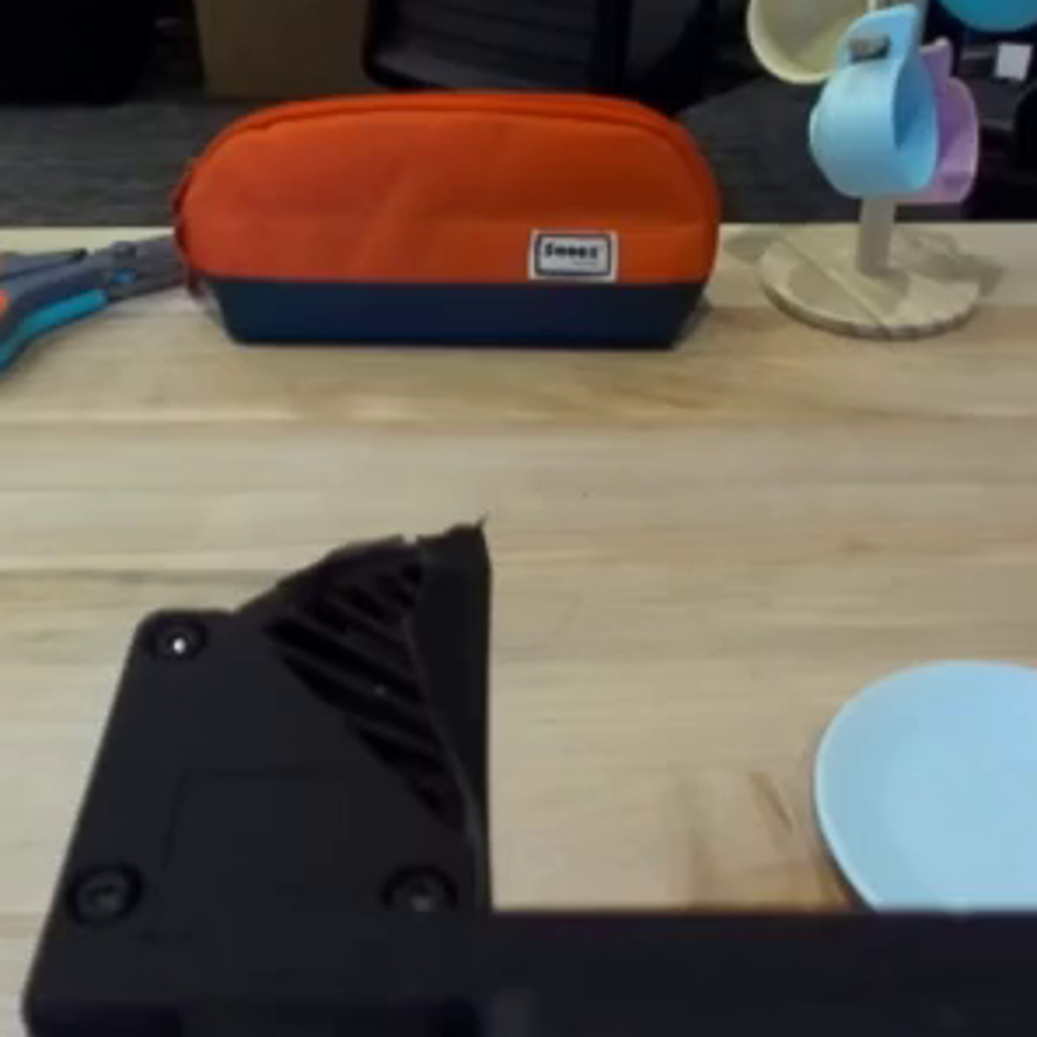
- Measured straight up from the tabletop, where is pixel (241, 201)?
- Its height is 2.4 in.
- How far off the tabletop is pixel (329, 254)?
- Its height is 1.7 in.
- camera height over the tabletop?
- The camera is at 11.6 in.
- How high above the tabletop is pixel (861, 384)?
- It's 0.0 in up.
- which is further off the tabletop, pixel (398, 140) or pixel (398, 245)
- Pixel (398, 140) is higher.
